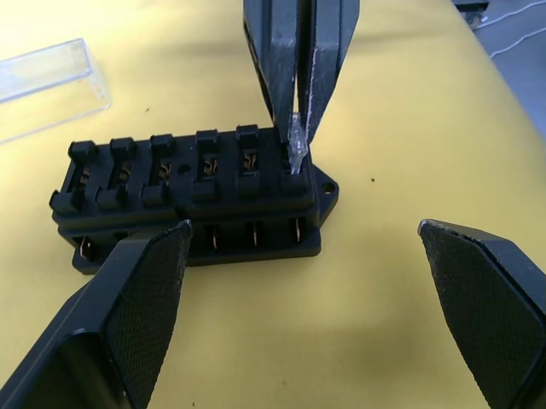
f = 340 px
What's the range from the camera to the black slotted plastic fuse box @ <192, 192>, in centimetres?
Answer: 11.4
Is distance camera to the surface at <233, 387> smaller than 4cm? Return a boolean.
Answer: false
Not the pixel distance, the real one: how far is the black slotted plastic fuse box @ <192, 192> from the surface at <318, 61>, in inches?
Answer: 2.3
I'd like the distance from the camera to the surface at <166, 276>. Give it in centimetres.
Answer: 8.2
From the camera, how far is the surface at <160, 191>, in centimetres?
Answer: 11.5
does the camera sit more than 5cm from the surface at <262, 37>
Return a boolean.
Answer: true
